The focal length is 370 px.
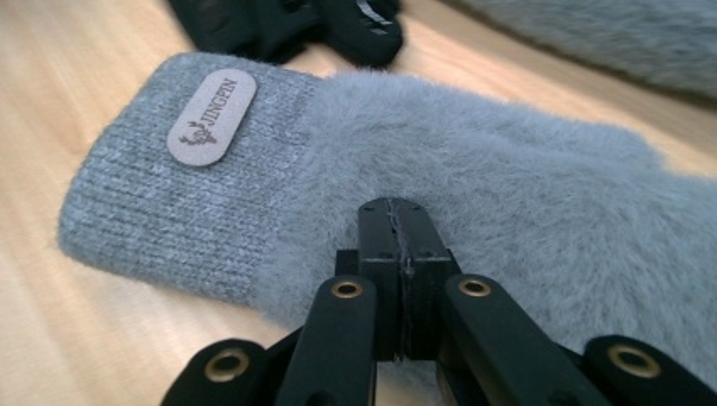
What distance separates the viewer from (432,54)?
16.2 cm

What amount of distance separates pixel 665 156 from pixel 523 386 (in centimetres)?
13.6

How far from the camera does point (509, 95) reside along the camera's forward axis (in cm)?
15.1

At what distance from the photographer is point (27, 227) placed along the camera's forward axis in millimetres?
133

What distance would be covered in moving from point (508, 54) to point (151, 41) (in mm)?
164

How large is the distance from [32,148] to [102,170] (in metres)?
0.05

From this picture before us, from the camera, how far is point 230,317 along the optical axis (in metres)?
0.12

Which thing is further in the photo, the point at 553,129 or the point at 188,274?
the point at 553,129

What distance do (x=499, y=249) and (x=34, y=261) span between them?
15.5 centimetres

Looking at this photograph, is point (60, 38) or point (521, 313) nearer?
point (521, 313)

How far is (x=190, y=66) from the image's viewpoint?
0.15m

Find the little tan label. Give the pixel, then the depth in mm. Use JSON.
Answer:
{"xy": [212, 117], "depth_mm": 134}

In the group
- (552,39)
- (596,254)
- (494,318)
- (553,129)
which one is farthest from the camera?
(552,39)

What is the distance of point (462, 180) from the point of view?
4.47 inches

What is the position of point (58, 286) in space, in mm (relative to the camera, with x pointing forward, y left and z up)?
(123, 101, -28)

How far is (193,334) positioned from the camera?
0.12 metres

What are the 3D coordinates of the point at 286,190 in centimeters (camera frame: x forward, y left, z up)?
(11.3, 2.2, 0.4)

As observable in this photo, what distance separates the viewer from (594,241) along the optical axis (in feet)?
0.32
